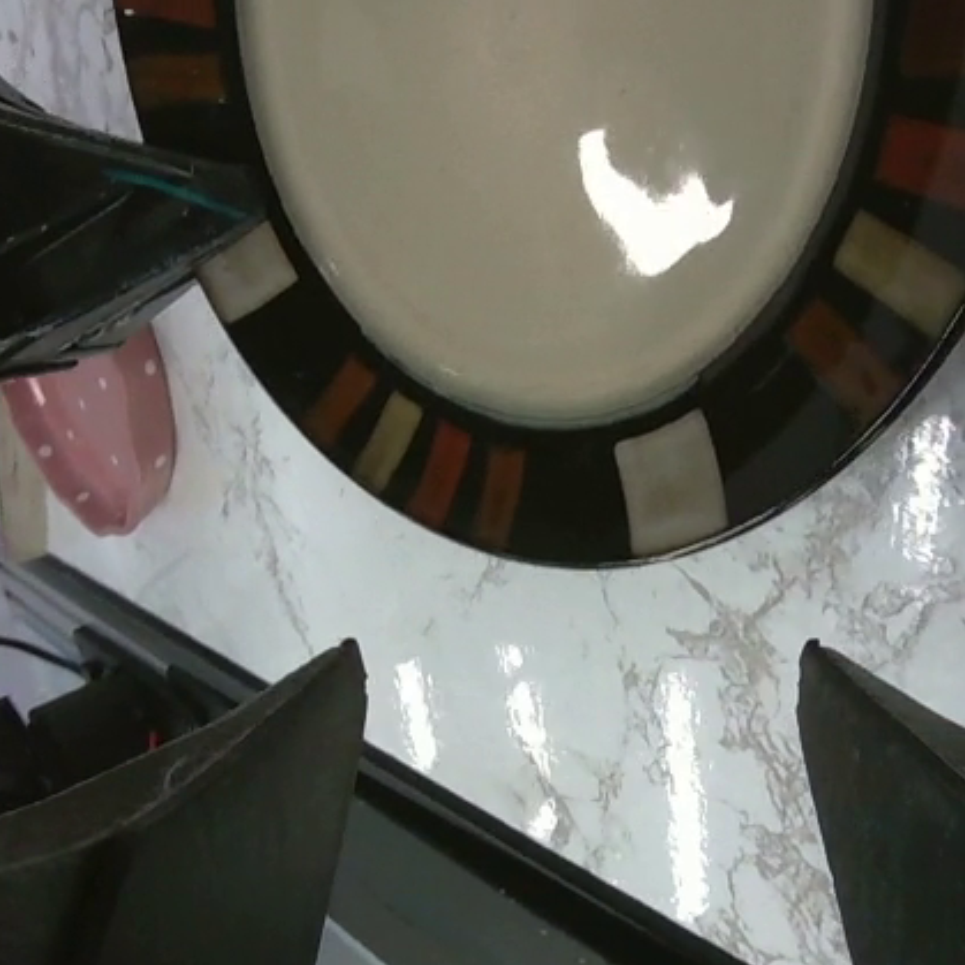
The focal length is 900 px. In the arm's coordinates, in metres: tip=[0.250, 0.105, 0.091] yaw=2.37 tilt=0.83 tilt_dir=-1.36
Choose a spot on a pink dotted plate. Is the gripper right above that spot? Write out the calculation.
Pink dotted plate: at (97, 429)
Where the gripper would land: (821, 525)
Error right in the image: about -0.409 m
Error up in the image: about -0.062 m (as if seen from straight overhead; perspective puts the point's pixel above the landing spot)
Image right, in the arm's axes = (cos(yaw), sin(yaw)) = (cos(2.37), sin(2.37)) = (-0.717, 0.697)
Image up, in the arm's axes = (-sin(yaw), cos(yaw)) = (-0.697, -0.717)
Move = error right * image right + error up * image up = -0.409 * (-0.717, 0.697) + (-0.062) * (-0.697, -0.717) = (0.336, -0.241) m
Target = tip + move = (0.250, 0.105) + (0.336, -0.241) = (0.586, -0.136) m
Length of the move = sqrt(0.336^2 + (-0.241)^2) = 0.413 m
Lined up (within 0.02 m)? 0.413 >= 0.02, so no
